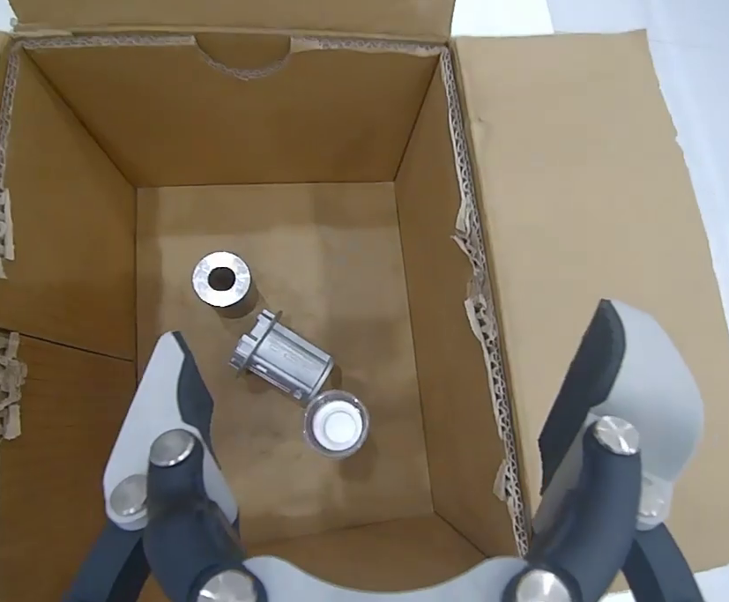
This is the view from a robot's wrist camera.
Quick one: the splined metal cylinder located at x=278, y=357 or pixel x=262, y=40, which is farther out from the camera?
the splined metal cylinder located at x=278, y=357
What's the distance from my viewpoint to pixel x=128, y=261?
33.4cm
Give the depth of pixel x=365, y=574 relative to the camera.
23.3cm
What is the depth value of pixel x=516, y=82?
23.1cm
